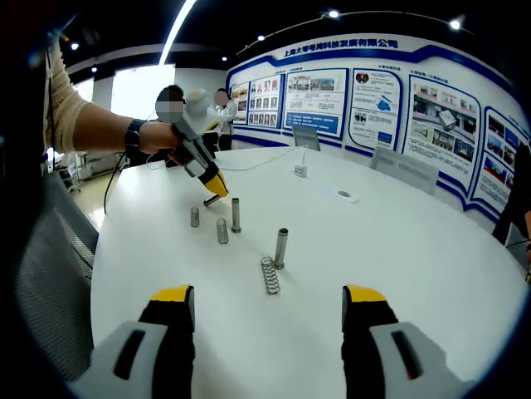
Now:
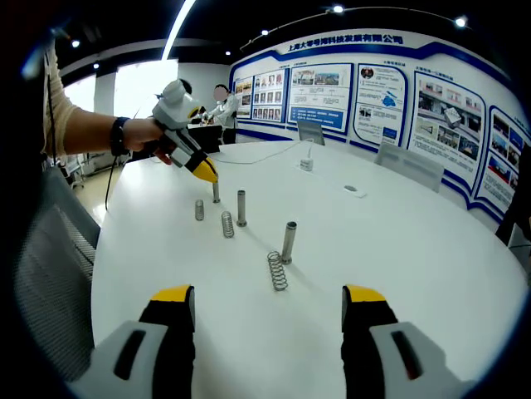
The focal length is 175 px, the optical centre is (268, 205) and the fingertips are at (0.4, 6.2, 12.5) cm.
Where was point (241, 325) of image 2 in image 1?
[235, 327]
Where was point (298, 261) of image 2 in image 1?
[290, 266]
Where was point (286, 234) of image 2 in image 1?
[278, 240]
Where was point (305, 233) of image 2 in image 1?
[298, 238]
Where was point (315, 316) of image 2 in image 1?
[309, 319]
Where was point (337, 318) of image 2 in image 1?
[330, 321]
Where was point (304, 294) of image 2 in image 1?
[297, 298]
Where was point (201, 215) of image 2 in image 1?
[197, 222]
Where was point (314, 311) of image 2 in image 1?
[306, 314]
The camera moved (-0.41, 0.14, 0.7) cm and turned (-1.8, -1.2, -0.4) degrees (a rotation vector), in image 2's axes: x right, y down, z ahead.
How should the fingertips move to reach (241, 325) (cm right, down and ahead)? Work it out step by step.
In image 1: (235, 327)
Lens distortion: too large to triangulate
Depth by eye ≈ 13.6 cm
Right of the camera ≈ -2.6 cm
Down from the camera ≈ 11.3 cm
Offset = (right, down, depth) - fingertips = (-2.6, 11.3, 13.6) - (0.4, 6.2, 12.5) = (-3.0, 5.1, 1.1) cm
Is that point where the fingertips would close? no
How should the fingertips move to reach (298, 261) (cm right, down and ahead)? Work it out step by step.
In image 1: (290, 266)
Lens distortion: small
Without the rotation = (290, 266) rotated by (1.8, 1.2, 0.4) degrees = (293, 260)
Shift in x = 293 - 298 = -5 px, too small to triangulate
Depth by eye ≈ 21.6 cm
Right of the camera ≈ 3.8 cm
Down from the camera ≈ 7.2 cm
Offset = (right, down, depth) - fingertips = (3.8, 7.2, 21.6) - (0.4, 6.2, 12.5) = (3.4, 1.0, 9.1) cm
Is that point where the fingertips would close? no
